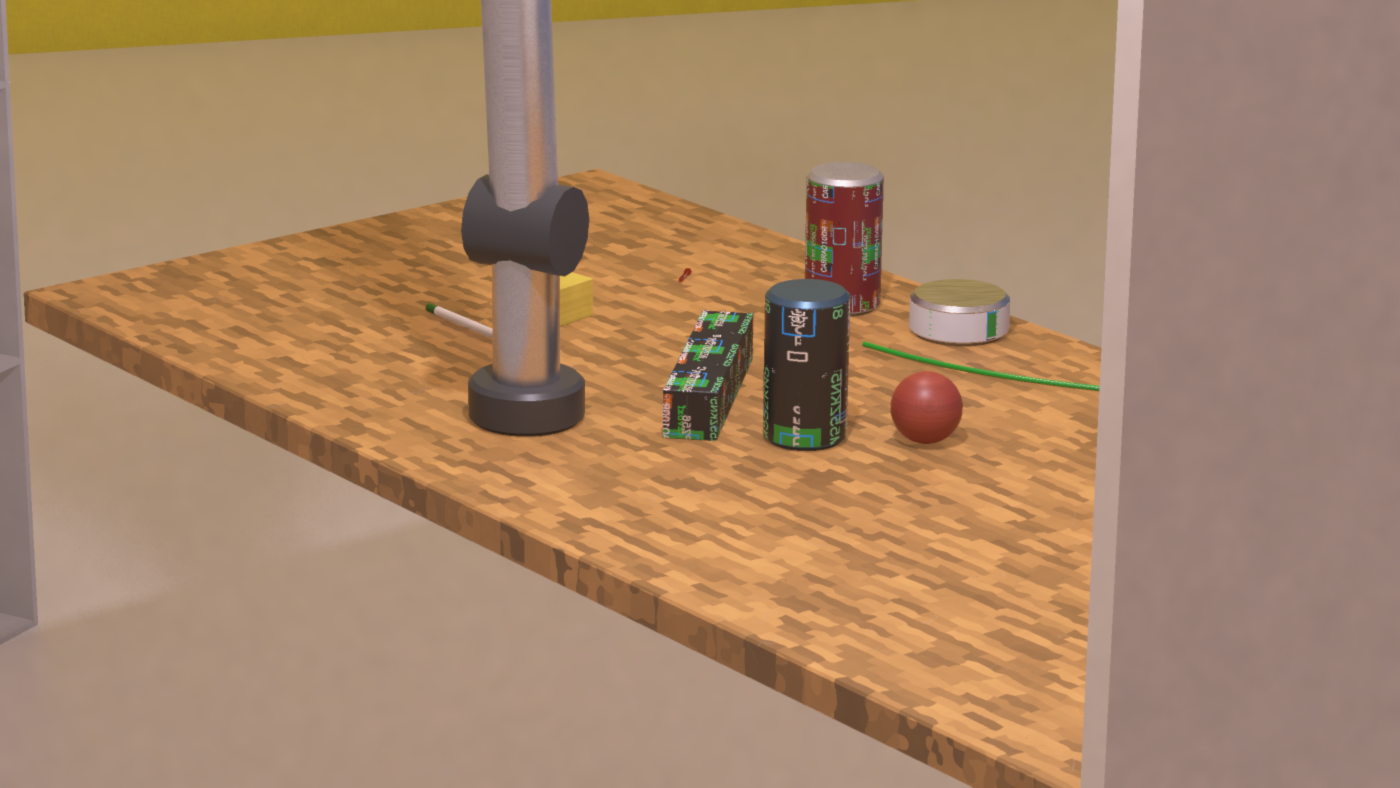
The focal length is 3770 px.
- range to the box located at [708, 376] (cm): 297
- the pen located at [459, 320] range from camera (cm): 321
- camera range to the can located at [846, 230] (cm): 322
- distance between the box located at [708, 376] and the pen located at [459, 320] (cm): 32
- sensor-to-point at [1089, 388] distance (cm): 307
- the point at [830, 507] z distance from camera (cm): 282
